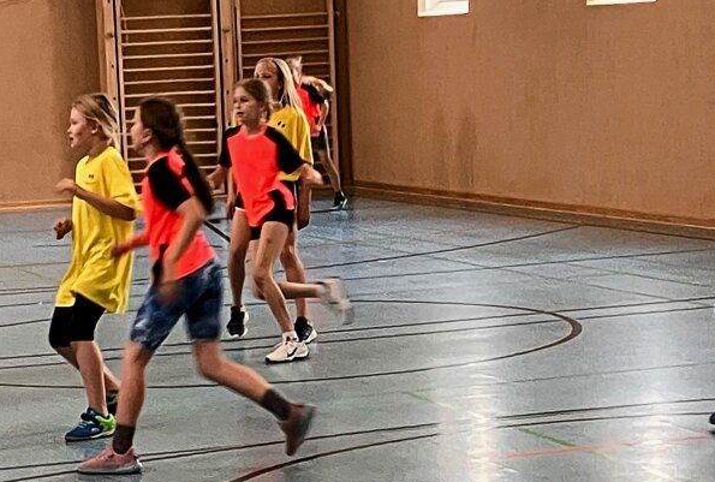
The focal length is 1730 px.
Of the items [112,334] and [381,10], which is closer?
[112,334]

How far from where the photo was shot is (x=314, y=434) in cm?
690

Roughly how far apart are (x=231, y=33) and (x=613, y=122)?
559 cm

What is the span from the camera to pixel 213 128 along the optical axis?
19.7m

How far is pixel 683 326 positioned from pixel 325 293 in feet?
6.84

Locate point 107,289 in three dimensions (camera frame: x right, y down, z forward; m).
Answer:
(-1.00, 0.19, 6.88)

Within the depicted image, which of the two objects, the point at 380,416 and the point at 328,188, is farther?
the point at 328,188

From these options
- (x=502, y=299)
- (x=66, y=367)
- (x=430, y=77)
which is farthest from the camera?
(x=430, y=77)

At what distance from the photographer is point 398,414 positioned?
726cm

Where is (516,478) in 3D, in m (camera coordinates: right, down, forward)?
(0.55, 0.83, 6.03)

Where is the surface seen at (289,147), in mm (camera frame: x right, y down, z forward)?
(-339, -463, 8562)

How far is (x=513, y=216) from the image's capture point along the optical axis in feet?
52.7

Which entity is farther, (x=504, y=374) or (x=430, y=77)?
(x=430, y=77)

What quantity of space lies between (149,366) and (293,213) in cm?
107

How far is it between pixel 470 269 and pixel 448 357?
3.66 meters

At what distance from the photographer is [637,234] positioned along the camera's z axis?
14.1 m

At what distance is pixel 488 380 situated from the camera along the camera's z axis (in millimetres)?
7910

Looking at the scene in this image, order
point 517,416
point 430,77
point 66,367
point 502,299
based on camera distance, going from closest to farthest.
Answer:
point 517,416 → point 66,367 → point 502,299 → point 430,77

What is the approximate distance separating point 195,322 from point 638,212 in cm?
923

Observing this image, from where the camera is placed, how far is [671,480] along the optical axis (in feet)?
19.5

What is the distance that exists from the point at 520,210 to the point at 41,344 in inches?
309

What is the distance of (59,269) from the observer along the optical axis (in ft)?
42.8

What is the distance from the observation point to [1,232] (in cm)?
1625
